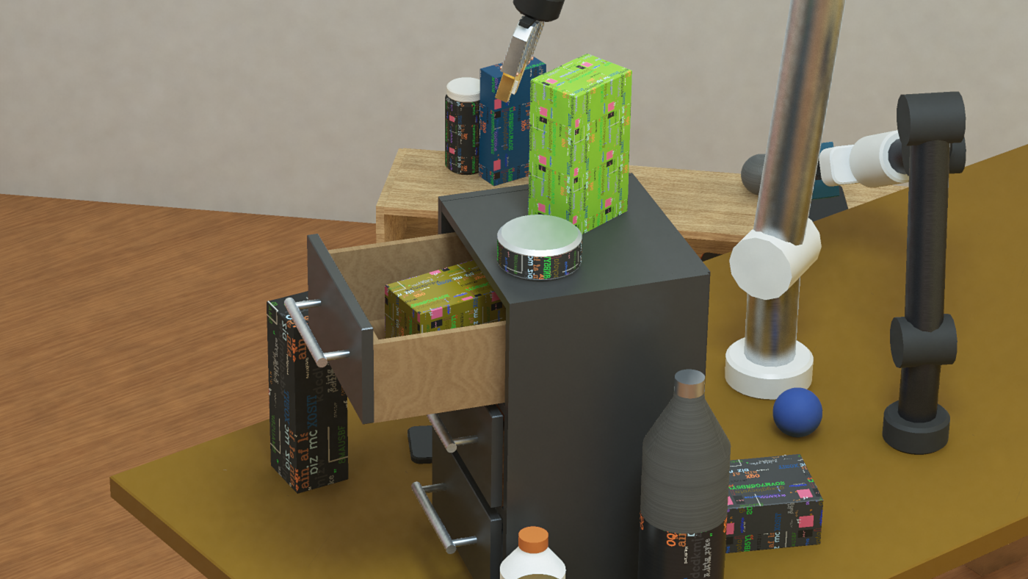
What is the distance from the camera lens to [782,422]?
369.1cm

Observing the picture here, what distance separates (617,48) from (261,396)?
93.1cm

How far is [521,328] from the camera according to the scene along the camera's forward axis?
3.21 meters

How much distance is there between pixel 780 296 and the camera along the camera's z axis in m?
3.74

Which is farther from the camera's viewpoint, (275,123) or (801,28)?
(275,123)

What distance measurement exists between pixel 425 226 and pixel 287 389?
1.42 meters

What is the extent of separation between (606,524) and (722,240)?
1369 millimetres

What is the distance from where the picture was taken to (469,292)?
330.9 cm

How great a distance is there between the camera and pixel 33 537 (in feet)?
16.97

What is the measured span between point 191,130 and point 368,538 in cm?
266.4

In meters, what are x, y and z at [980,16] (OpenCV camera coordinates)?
(0.824, -0.482, 5.749)

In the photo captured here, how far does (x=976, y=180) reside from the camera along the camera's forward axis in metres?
4.29

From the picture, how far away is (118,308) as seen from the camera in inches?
229.30

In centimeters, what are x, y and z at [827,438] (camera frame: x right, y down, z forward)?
(35.7, 17.0, 371.5)

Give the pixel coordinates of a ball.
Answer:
[797,412]

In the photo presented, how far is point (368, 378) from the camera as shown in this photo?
320.5 cm

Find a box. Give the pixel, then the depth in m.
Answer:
(580, 142), 3.268 m

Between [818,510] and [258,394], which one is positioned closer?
[818,510]

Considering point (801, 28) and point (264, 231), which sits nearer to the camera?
point (801, 28)
